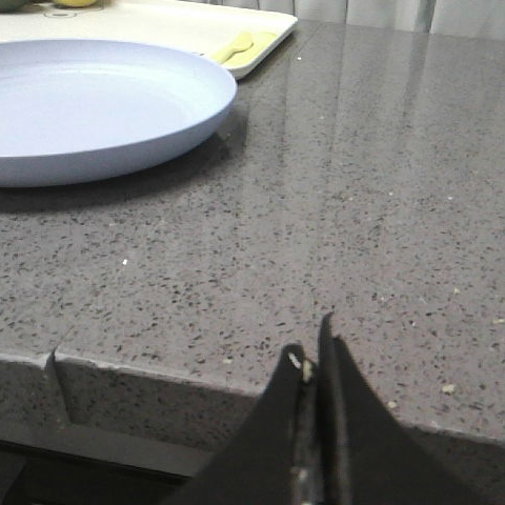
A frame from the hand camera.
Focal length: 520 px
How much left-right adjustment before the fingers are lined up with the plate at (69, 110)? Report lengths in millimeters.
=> From here, 170 millimeters left.
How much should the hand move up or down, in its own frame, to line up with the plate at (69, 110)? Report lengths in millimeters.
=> It's 28 millimeters up in the gripper's frame.
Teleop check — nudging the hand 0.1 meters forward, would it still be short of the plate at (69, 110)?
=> yes
